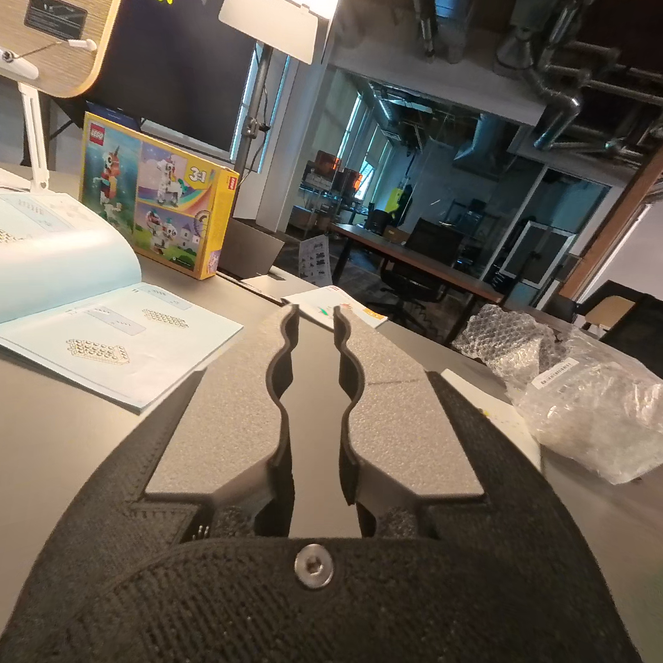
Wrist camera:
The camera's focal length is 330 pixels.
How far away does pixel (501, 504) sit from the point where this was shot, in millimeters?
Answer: Estimated at 63mm.
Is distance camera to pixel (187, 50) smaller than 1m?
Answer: No
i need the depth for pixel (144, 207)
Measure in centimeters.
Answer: That's 41.5cm.
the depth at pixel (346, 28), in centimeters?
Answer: 420.6cm, roughly.
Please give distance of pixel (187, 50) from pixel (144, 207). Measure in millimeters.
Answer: Estimated: 1762mm.
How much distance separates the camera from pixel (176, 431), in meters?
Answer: I'd say 0.075m.
